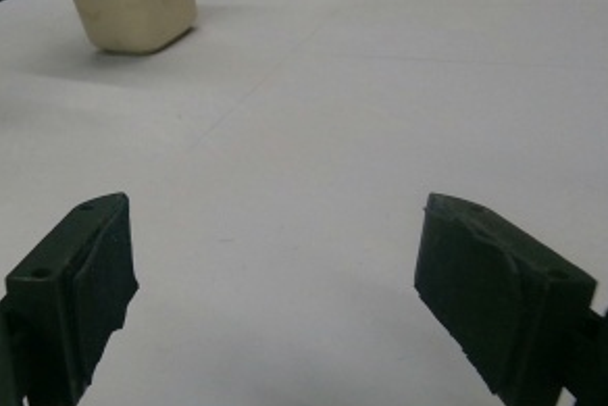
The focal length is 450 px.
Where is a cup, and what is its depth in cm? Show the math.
Position in the image: (132, 3)
Opposite edges: (78, 8), (196, 8)
Size in pixels = 196 − 78 = 118 px
Actual size ≈ 9.6 cm
Distance = focal length × actual size ÷ size in pixels = 450 × 9.6 ÷ 118 = 36.6 cm
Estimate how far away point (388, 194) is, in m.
0.194
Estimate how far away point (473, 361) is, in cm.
8.3
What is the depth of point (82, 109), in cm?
31.2
